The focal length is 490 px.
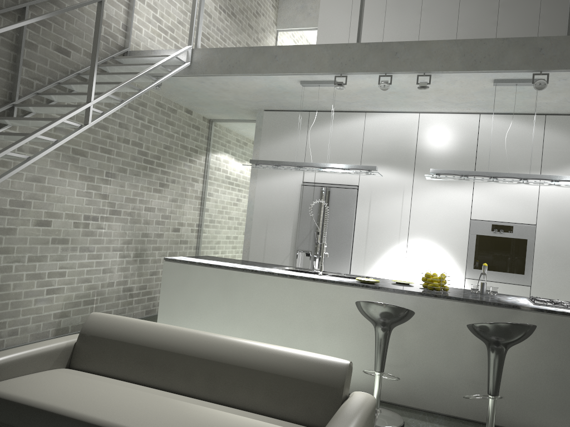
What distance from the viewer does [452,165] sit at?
5.94m

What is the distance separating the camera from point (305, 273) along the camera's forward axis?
4820mm

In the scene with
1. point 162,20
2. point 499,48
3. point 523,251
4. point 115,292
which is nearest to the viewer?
point 499,48

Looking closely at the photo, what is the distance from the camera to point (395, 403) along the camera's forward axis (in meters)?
4.18

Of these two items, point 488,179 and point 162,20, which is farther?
point 162,20

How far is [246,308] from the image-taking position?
15.4ft

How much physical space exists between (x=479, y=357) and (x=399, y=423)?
0.87 metres

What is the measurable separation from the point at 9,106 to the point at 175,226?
3145mm

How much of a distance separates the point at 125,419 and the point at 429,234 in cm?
447

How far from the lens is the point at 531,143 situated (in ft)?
18.6

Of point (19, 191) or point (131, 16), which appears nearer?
point (19, 191)

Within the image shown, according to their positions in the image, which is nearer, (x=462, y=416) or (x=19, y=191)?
(x=462, y=416)

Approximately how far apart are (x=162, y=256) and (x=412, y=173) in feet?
11.8

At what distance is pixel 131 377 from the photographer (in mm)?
3023

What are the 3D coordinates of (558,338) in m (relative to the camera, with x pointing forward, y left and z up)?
(3.79, -2.10, -0.96)

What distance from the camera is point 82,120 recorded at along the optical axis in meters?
5.31

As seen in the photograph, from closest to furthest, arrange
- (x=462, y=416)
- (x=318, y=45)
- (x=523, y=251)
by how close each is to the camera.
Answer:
1. (x=462, y=416)
2. (x=318, y=45)
3. (x=523, y=251)

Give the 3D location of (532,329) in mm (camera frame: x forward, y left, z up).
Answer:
(3351, -1680, -788)

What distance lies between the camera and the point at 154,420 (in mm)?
2391

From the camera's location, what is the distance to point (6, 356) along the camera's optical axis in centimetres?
277

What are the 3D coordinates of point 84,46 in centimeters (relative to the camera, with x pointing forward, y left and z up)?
(524, 213, 178)

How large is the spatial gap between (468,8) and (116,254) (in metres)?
6.66

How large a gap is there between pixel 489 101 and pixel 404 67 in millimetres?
1289
